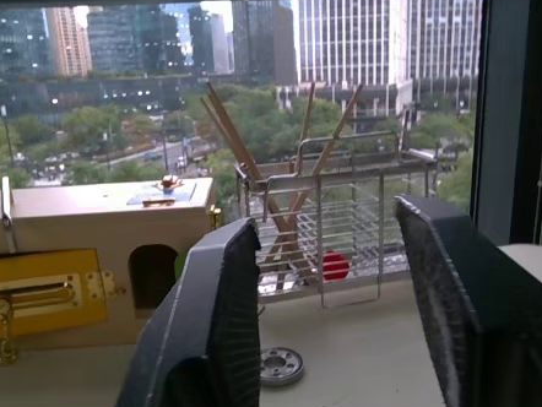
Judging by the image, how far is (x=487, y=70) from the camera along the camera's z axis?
2.470ft

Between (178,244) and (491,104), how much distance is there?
0.568m

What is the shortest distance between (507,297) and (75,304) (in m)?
0.423

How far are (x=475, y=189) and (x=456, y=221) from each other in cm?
76.9

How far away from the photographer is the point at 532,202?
723 mm

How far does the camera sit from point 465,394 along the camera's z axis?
64 millimetres

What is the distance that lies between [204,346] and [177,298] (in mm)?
11

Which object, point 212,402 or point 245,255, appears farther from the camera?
point 245,255

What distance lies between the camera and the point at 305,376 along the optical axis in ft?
1.253

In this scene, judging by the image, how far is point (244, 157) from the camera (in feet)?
1.966

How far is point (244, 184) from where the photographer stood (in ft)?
1.712

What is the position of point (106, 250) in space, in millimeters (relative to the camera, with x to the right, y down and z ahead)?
(-145, 41, 421)

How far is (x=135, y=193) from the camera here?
47.1 cm

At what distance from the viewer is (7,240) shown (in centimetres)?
40.8

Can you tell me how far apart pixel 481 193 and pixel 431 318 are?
0.777 meters

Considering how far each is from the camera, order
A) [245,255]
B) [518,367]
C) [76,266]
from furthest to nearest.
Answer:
[76,266], [245,255], [518,367]

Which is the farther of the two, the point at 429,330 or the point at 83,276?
the point at 83,276

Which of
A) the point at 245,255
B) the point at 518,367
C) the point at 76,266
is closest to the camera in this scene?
the point at 518,367

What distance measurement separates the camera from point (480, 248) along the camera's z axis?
0.072m

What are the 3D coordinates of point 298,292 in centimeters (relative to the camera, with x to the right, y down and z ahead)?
(3.0, 9.5, 51.6)

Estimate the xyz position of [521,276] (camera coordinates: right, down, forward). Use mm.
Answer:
(35, 10, 67)

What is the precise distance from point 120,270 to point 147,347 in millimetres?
383

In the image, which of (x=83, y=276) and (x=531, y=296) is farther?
(x=83, y=276)
